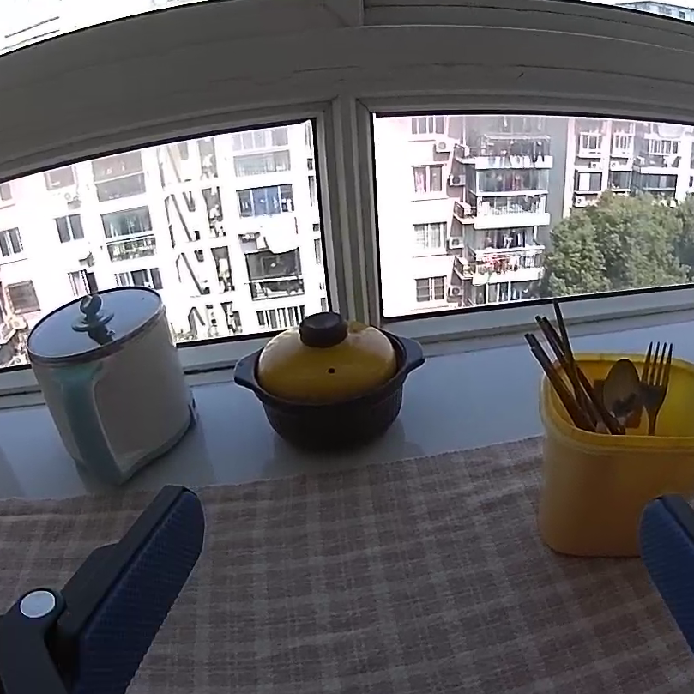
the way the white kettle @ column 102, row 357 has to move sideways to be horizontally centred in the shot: right.
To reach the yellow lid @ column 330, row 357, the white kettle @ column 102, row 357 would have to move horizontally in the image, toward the right.
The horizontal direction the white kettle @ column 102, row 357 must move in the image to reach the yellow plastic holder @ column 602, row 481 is right.
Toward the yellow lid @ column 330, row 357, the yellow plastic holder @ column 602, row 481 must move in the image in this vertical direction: up.
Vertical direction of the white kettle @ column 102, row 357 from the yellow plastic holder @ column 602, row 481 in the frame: up
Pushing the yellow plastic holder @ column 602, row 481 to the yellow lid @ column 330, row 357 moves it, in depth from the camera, farther
